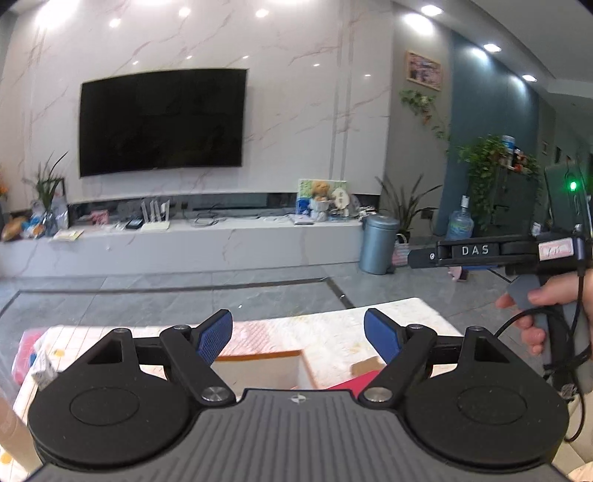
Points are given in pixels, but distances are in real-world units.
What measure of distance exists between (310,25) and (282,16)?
0.208m

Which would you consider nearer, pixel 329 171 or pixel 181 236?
pixel 181 236

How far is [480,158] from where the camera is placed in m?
2.114

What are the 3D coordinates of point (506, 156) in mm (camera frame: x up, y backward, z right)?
(931, -2098, 2138)

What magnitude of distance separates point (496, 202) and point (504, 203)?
0.538 feet

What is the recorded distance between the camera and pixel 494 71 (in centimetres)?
195.8

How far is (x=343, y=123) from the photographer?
183.4 centimetres

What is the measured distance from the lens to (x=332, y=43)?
61.94 inches

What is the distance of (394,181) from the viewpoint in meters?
2.134

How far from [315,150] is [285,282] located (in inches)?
37.01

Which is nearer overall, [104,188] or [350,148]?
[104,188]

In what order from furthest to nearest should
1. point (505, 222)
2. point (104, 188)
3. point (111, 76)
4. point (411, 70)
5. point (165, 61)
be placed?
point (505, 222) > point (411, 70) > point (104, 188) > point (165, 61) > point (111, 76)

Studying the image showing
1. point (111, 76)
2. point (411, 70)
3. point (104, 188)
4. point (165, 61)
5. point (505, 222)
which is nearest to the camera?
point (111, 76)

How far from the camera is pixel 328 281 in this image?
1.705m

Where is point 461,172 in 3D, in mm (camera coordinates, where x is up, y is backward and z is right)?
(740, -2283, 1607)

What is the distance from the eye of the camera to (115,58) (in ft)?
3.960

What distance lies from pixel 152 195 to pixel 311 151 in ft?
3.740

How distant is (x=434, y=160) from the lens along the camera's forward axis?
7.109ft

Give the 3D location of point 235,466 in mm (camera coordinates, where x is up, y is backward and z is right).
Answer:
(-43, -41, -12)

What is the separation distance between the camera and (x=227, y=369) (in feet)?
1.400

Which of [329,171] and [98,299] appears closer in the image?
[98,299]

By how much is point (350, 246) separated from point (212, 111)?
129.5cm

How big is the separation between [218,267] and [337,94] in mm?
1449
